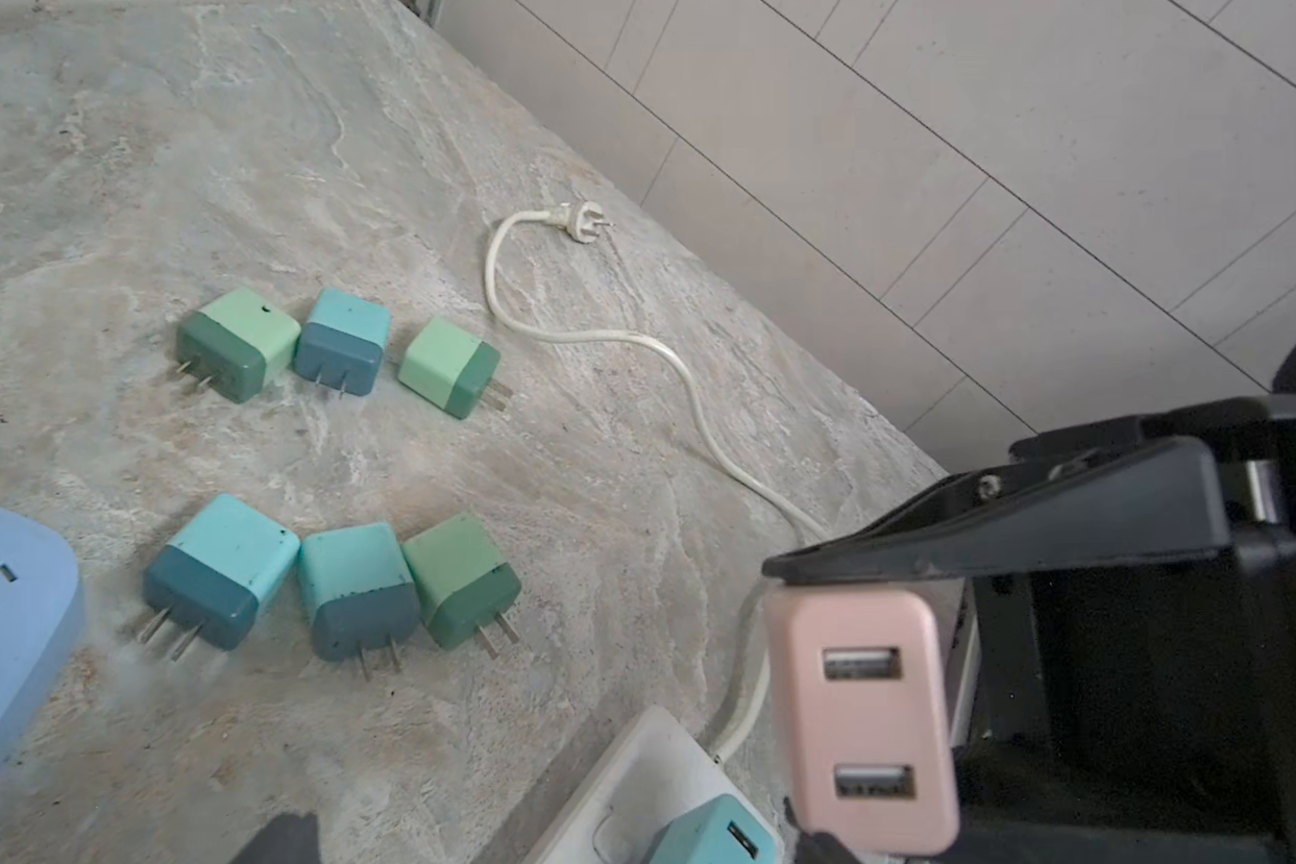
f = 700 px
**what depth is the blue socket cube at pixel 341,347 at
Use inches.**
About 14.3 inches.

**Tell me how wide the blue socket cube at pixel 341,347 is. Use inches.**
About 1.7 inches.

